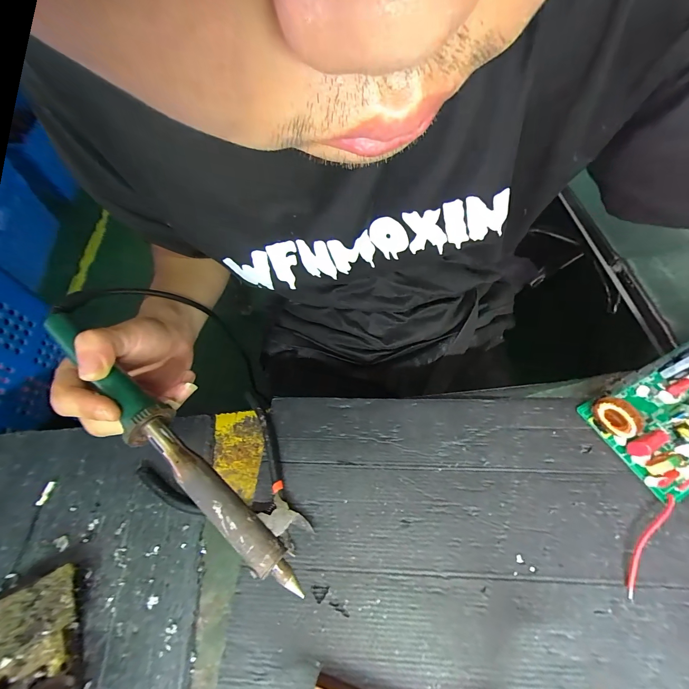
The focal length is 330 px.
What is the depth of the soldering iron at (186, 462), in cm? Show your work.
Edges: (44, 321), (296, 577)
Physical span parallel to the image plane ≈ 24.1 cm
Span in pixels = √((296 - 44)² + (577 - 321)²) = 359 px
Distance from the camera = focal length × physical span / span in pixels = 330 × 24.1 / 359 = 22.2 cm
